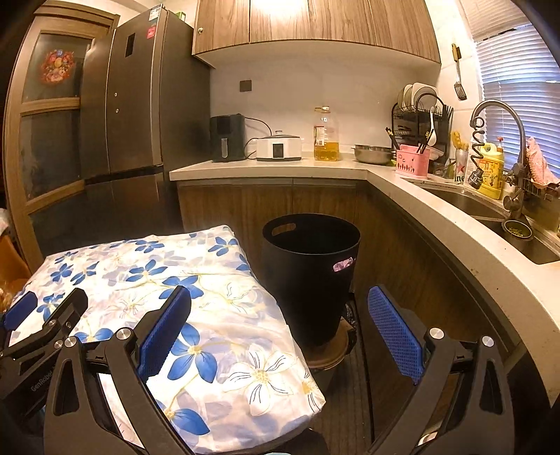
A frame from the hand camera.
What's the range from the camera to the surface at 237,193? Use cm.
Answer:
101.5 cm.
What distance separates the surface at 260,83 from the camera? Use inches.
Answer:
49.7 in.
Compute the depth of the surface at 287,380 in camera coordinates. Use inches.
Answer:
9.1 in.
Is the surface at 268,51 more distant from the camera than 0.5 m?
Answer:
Yes.
